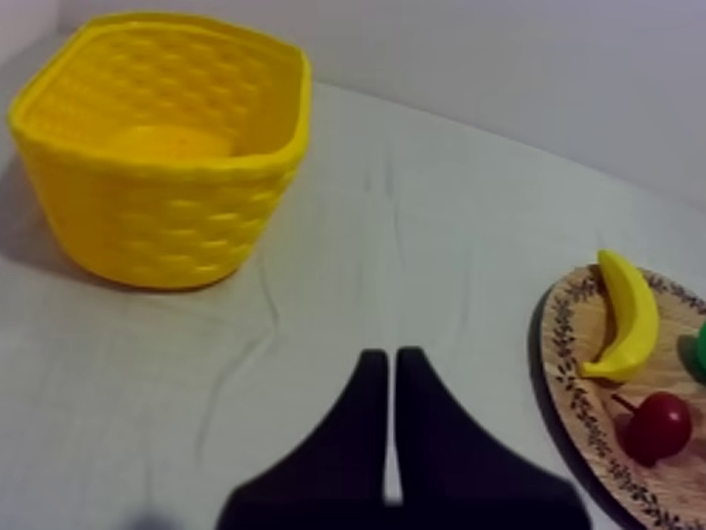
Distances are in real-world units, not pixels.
[request] What is the Euclidean distance between the point at <634, 413> and the point at <632, 145>?
[reply] 47.3 centimeters
[request] What is the Euclidean distance between the point at <378, 165> and the point at <344, 120>?
[reply] 9.0 centimeters
[request] What is the Euclidean distance between the point at <254, 341> and the point at <620, 128>?
[reply] 58.9 centimeters
[request] How far off is the point at <97, 295> from whoever took this picture?
[reply] 34.8 centimeters
